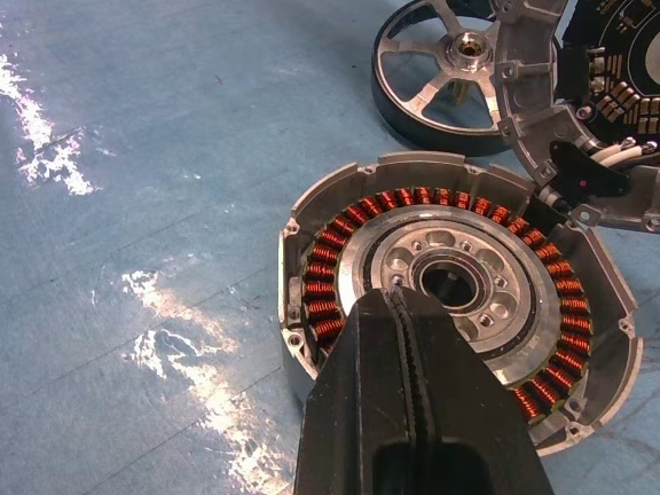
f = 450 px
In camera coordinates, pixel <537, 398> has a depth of 0.110 m.
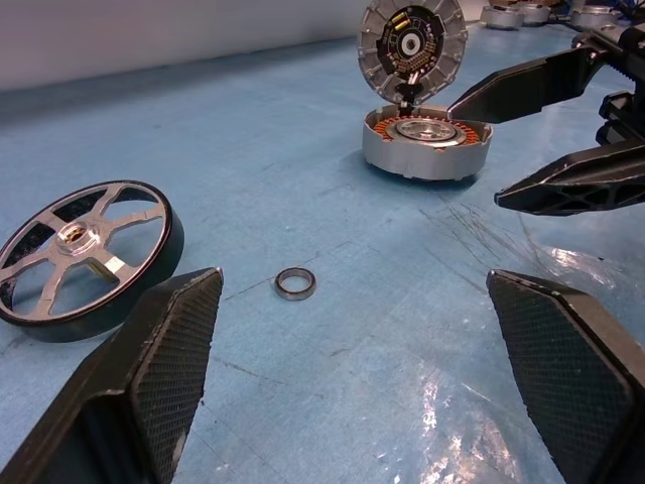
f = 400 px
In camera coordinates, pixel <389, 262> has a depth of 0.216 m.
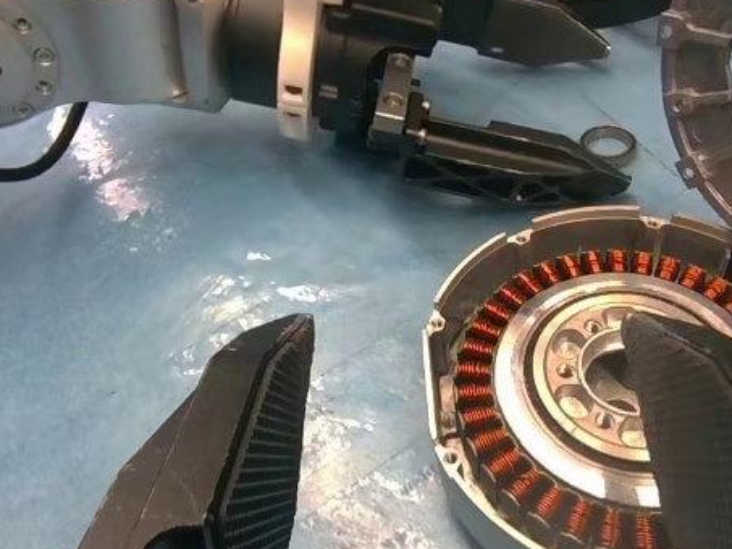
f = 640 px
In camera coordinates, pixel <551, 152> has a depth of 0.201 m.
